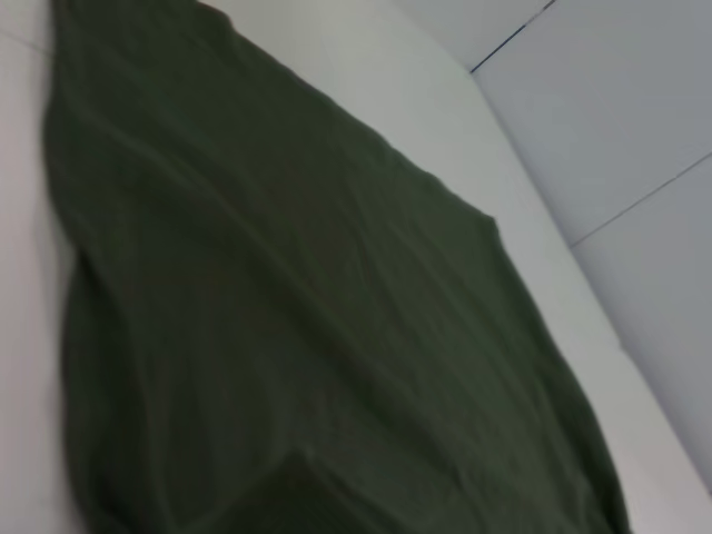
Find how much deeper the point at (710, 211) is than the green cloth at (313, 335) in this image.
~0.577 m
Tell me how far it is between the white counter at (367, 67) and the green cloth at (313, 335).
~0.484 m
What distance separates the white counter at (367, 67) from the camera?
~0.770 m
